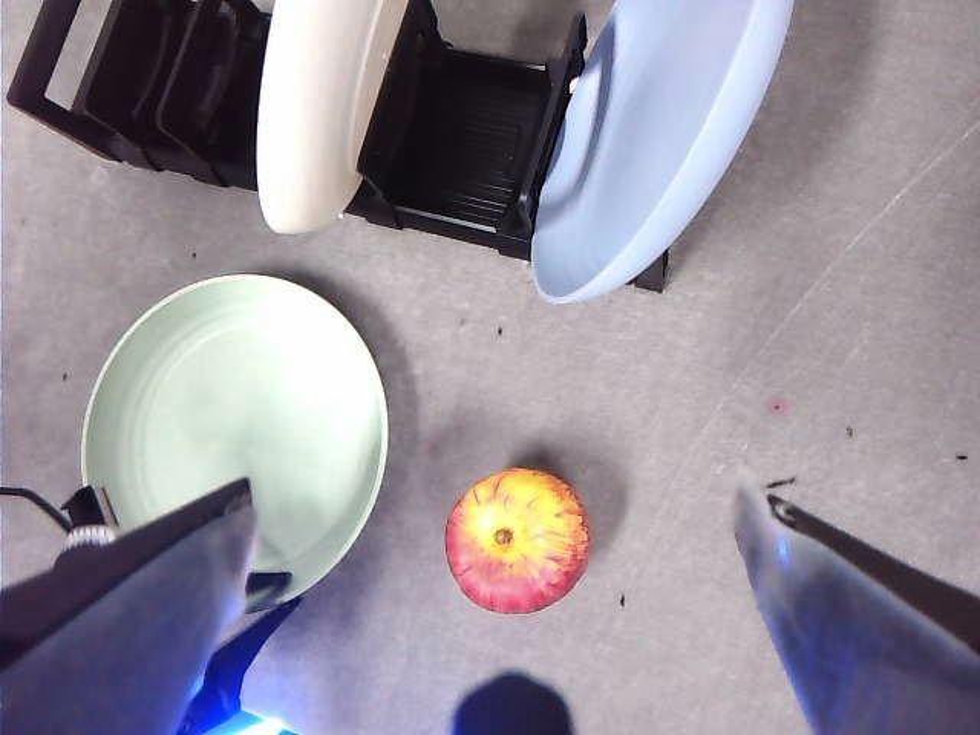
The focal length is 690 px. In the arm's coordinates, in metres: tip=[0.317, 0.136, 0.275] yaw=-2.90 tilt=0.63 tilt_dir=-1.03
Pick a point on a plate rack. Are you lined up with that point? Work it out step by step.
Plate rack: pixel (461, 146)
Where the gripper would land if it went straight down: (585, 514)
Offset right in the picture ≈ -0.074 m
Offset up in the picture ≈ 0.220 m
Picture right, in the arm's axes = (cos(yaw), sin(yaw)) = (cos(-2.90), sin(-2.90)) = (-0.971, -0.239)
Picture up, in the arm's axes = (-sin(yaw), cos(yaw)) = (0.239, -0.971)
Move = offset right * picture right + offset up * picture up = -0.074 * (-0.971, -0.239) + 0.220 * (0.239, -0.971) = (0.124, -0.196) m
Target = tip + move = (0.317, 0.136) + (0.124, -0.196) = (0.441, -0.060) m
Length of the move = sqrt(0.124^2 + (-0.196)^2) = 0.232 m
Lined up (within 0.02 m)? 0.232 >= 0.02, so no
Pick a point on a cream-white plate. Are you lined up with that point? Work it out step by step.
Cream-white plate: pixel (323, 107)
Where the gripper would land if it went straight down: (585, 514)
Offset right in the picture ≈ -0.093 m
Offset up in the picture ≈ 0.157 m
Picture right, in the arm's axes = (cos(yaw), sin(yaw)) = (cos(-2.90), sin(-2.90)) = (-0.971, -0.239)
Picture up, in the arm's axes = (-sin(yaw), cos(yaw)) = (0.239, -0.971)
Move = offset right * picture right + offset up * picture up = -0.093 * (-0.971, -0.239) + 0.157 * (0.239, -0.971) = (0.128, -0.130) m
Target = tip + move = (0.317, 0.136) + (0.128, -0.130) = (0.445, 0.006) m
Length of the move = sqrt(0.128^2 + (-0.130)^2) = 0.182 m
Lined up (within 0.02 m)? 0.182 >= 0.02, so no
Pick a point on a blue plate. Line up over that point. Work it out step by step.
Blue plate: pixel (659, 138)
Where the gripper would land if it went straight down: (585, 514)
Offset right in the picture ≈ 0.039 m
Offset up in the picture ≈ 0.171 m
Picture right, in the arm's axes = (cos(yaw), sin(yaw)) = (cos(-2.90), sin(-2.90)) = (-0.971, -0.239)
Picture up, in the arm's axes = (-sin(yaw), cos(yaw)) = (0.239, -0.971)
Move = offset right * picture right + offset up * picture up = 0.039 * (-0.971, -0.239) + 0.171 * (0.239, -0.971) = (0.003, -0.175) m
Target = tip + move = (0.317, 0.136) + (0.003, -0.175) = (0.320, -0.039) m
Length of the move = sqrt(0.003^2 + (-0.175)^2) = 0.175 m
Lined up to begin with (within 0.02 m)? 0.175 >= 0.02, so no
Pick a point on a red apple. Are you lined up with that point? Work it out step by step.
Red apple: pixel (519, 539)
Where the gripper would land if it went straight down: (585, 514)
Offset right in the picture ≈ -0.030 m
Offset up in the picture ≈ -0.012 m
Picture right, in the arm's axes = (cos(yaw), sin(yaw)) = (cos(-2.90), sin(-2.90)) = (-0.971, -0.239)
Picture up, in the arm's axes = (-sin(yaw), cos(yaw)) = (0.239, -0.971)
Move = offset right * picture right + offset up * picture up = -0.030 * (-0.971, -0.239) + (-0.012) * (0.239, -0.971) = (0.026, 0.019) m
Target = tip + move = (0.317, 0.136) + (0.026, 0.019) = (0.343, 0.155) m
Length of the move = sqrt(0.026^2 + 0.019^2) = 0.032 m
Lined up (within 0.02 m)? 0.032 >= 0.02, so no
